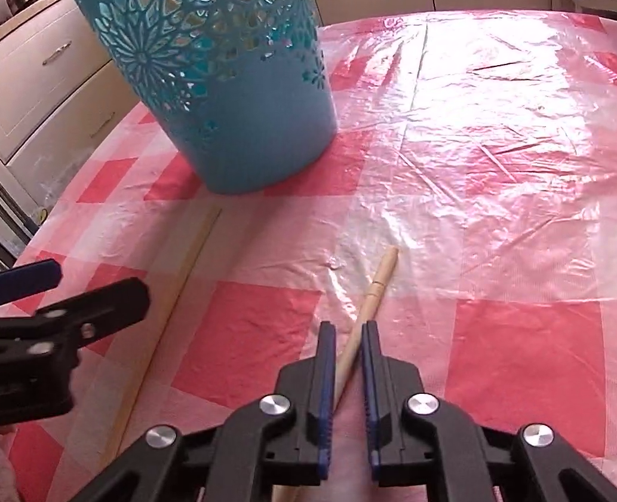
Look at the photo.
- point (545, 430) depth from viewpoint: 58 millimeters
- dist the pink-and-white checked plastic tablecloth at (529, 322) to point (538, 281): 17 millimeters
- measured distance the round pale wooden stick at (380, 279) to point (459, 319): 35 millimeters
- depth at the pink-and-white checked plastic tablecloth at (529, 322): 108 millimeters
